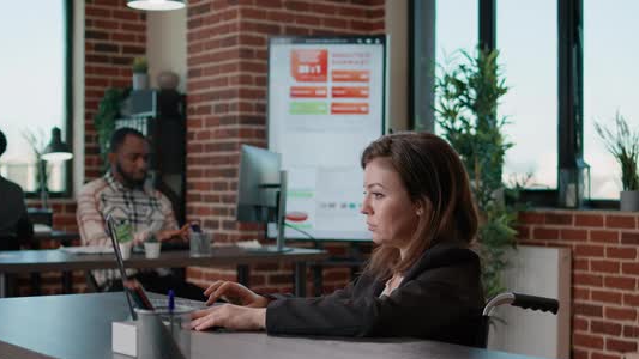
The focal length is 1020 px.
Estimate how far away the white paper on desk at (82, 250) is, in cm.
473.0
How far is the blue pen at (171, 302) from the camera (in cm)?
179.1
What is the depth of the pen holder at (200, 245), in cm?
482.0
